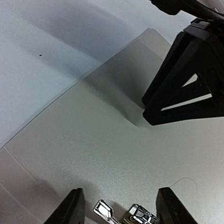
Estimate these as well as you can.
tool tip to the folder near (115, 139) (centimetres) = 7
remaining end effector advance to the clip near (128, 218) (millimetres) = 15
